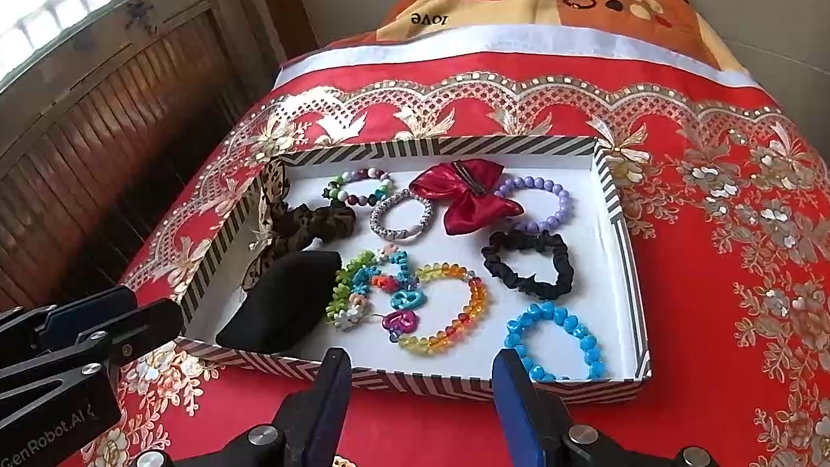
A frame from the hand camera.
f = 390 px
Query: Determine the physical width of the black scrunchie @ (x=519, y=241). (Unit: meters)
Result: 0.063 m
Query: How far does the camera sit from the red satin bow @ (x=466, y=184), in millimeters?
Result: 318 mm
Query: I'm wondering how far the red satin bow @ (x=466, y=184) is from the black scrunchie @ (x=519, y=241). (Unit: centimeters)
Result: 6.8 cm
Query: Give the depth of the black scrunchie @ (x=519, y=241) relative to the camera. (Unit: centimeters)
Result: 28.5 cm
